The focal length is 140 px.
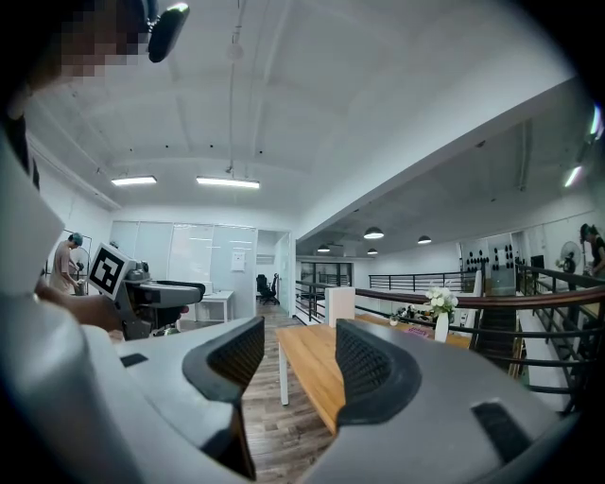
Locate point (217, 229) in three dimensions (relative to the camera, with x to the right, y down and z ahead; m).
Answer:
(-2.066, -0.448, 3.204)

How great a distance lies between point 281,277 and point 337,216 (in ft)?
9.58

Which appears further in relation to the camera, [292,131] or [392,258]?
[392,258]

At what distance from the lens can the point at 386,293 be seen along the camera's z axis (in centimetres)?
129.7

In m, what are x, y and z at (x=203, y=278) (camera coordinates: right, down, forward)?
(-2.281, 0.721, 2.902)

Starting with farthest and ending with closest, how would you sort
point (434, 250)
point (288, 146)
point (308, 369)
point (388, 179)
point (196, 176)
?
point (434, 250) → point (196, 176) → point (288, 146) → point (388, 179) → point (308, 369)

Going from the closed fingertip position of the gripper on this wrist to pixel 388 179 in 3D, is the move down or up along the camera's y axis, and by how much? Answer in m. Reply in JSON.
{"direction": "up", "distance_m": 0.751}

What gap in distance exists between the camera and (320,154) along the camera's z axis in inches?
104.79

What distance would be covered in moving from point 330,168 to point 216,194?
113.50 inches

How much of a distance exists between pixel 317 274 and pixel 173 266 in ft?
17.68

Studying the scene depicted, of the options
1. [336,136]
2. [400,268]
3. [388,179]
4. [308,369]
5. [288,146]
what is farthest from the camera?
[400,268]

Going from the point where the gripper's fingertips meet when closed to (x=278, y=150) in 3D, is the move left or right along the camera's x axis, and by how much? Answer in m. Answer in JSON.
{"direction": "left", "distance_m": 0.489}

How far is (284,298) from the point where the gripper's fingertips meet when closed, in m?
4.28

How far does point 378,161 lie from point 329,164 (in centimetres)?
123.5

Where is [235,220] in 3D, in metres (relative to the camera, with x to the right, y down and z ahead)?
(-1.660, -0.671, 3.370)

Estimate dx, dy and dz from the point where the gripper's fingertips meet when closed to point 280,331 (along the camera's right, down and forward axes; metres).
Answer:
(-0.159, 0.593, 0.893)

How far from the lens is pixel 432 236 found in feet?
13.77

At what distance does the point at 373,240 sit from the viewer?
6.64m

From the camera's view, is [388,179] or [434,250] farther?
[434,250]

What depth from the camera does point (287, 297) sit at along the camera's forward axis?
3734 millimetres

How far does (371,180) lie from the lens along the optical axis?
1.45 m

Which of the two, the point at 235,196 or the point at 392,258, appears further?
the point at 392,258

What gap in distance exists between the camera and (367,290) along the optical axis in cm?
155.6

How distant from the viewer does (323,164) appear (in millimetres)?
2581

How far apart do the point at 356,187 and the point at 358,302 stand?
4385 millimetres

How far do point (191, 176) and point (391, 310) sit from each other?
7.50m

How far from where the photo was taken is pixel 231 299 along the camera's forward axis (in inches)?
120.15
